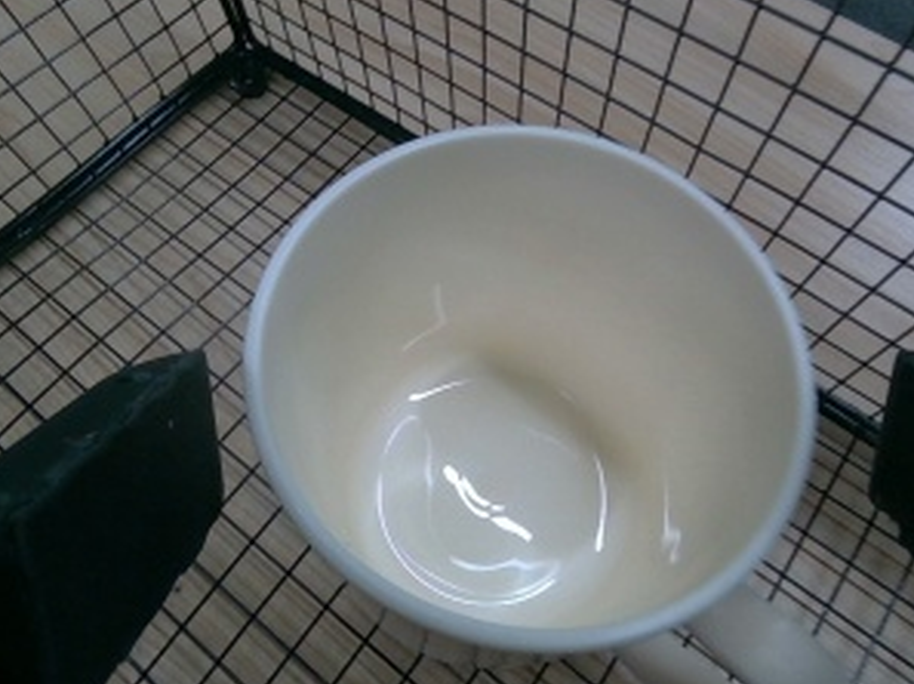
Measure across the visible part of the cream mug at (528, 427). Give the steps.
True span ~ 7.5 cm
Endpoints: (264, 461), (814, 392)
Apparent span = sqrt((814 - 264)**2 + (461 - 392)**2) = 554 px
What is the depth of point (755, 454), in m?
0.103
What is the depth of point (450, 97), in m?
0.233
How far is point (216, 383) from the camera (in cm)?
20.0
